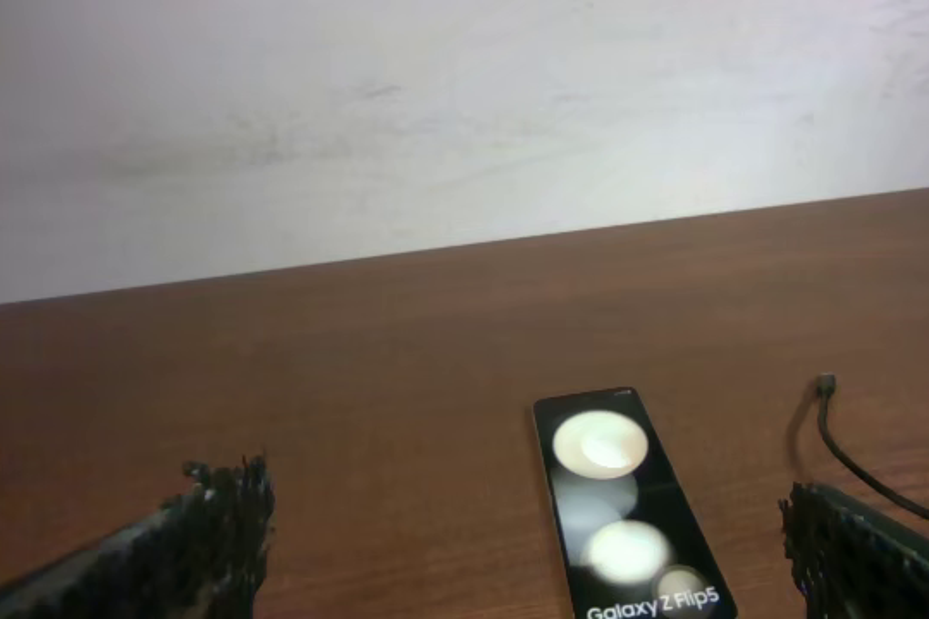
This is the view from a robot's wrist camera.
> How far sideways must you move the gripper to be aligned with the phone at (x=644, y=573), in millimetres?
Best guess: 51 mm right.
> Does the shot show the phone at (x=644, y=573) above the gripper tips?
No.
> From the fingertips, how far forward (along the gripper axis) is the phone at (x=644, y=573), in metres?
Roughly 0.112 m ahead of the tips.
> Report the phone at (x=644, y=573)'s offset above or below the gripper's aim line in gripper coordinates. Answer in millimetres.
You'd move 157 mm down.
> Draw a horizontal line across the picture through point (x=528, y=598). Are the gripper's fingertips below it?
No.
